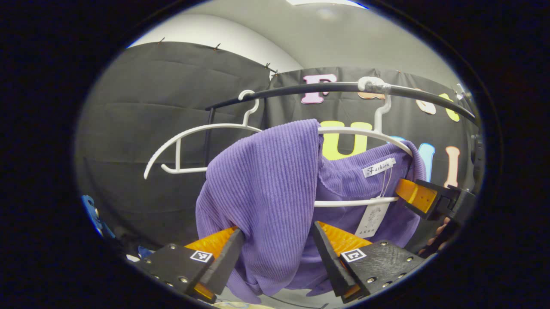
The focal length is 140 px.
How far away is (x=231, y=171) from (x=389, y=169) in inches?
7.97

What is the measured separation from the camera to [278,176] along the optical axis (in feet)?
0.375

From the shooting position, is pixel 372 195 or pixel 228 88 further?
pixel 228 88

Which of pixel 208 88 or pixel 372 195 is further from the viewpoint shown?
pixel 208 88

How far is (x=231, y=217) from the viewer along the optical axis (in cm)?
11.7

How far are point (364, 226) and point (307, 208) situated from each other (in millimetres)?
133

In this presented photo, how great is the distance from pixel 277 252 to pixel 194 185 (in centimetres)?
91.7

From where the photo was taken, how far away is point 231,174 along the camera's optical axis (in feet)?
0.398

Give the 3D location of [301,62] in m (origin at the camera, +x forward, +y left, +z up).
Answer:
(2.159, -0.562, 2.211)

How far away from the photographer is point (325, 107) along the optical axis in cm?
87.8

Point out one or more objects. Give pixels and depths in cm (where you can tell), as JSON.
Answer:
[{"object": "dark curved metal rail", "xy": [326, 88], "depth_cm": 17.8}, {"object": "purple ribbed knit garment", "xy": [266, 188], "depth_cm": 11.4}, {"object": "white plastic hanger", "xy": [365, 133]}, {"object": "small white sewn label", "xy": [378, 167], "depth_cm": 14.8}, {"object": "white paper tag", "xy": [371, 218], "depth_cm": 14.6}]

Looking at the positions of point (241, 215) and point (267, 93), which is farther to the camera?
point (267, 93)

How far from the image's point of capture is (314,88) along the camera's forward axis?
19.1 cm

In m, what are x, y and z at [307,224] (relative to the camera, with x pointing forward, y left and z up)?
(0.110, -0.031, -0.071)

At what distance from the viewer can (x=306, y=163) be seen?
0.376 ft

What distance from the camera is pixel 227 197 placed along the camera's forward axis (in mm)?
119

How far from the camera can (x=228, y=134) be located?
95.4 centimetres

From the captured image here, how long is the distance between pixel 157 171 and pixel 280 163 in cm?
88.9
